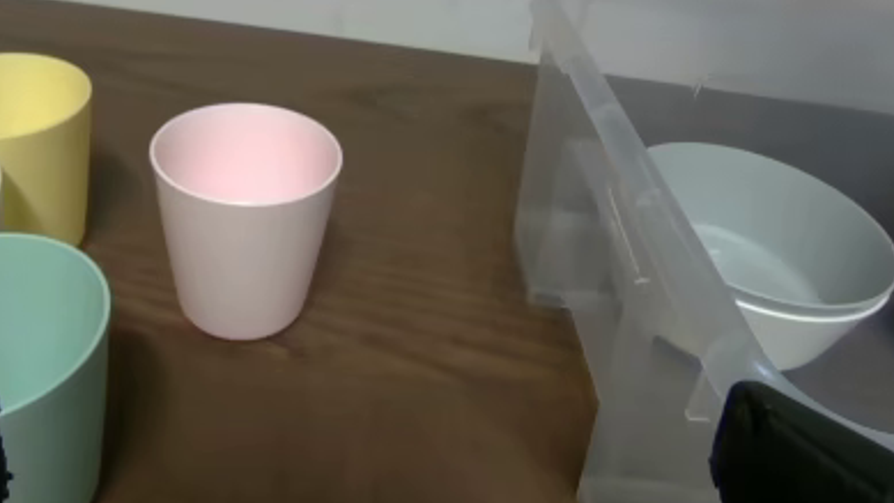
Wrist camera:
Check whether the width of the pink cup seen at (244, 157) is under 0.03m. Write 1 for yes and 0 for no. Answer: 0
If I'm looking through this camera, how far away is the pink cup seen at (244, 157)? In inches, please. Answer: It's roughly 13.5in from the lens.
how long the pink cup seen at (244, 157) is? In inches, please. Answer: Looks like 4.1in.
